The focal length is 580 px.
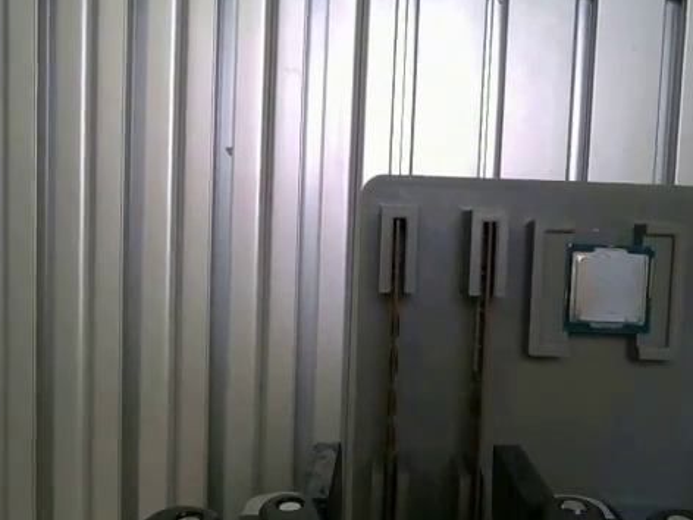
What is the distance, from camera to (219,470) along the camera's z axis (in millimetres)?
266

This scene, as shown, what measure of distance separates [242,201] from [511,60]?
133mm

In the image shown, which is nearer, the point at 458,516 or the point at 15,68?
the point at 458,516

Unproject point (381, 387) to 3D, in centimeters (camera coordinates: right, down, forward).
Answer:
(1.5, 5.6, 25.3)

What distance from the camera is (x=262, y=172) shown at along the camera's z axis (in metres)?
0.26

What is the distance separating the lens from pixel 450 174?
25.5cm

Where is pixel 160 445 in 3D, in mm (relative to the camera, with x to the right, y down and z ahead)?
(-85, 85, 266)

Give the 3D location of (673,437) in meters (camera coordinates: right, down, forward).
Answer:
(0.145, 0.079, 0.246)

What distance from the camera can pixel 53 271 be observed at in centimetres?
26.7

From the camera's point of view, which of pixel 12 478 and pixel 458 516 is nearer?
pixel 458 516

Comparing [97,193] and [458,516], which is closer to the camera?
[458,516]

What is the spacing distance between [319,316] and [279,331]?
0.75 inches

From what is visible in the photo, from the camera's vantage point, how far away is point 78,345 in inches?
10.52

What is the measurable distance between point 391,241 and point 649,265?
108 millimetres

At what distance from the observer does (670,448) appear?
0.25 m

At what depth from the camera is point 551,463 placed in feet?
0.82

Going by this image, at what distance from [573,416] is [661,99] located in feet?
0.48

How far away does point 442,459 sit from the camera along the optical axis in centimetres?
25.2

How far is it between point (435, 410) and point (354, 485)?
4.9cm

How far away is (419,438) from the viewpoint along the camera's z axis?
25.2 cm

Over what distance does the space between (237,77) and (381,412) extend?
16.0 centimetres
